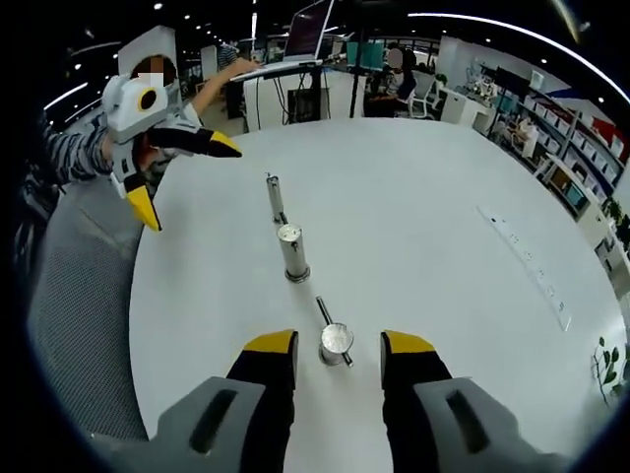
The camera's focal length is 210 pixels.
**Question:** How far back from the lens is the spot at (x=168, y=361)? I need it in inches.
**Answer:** approx. 5.5 inches

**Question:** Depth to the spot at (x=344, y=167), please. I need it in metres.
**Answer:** approx. 0.355 metres

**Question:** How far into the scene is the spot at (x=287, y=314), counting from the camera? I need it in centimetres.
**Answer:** approx. 18.8 centimetres

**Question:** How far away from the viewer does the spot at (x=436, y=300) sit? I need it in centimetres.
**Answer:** approx. 19.8 centimetres

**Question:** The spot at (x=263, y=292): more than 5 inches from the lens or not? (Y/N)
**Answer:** Y

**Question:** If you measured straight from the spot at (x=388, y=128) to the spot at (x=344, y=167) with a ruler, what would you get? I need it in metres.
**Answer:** approx. 0.282 metres

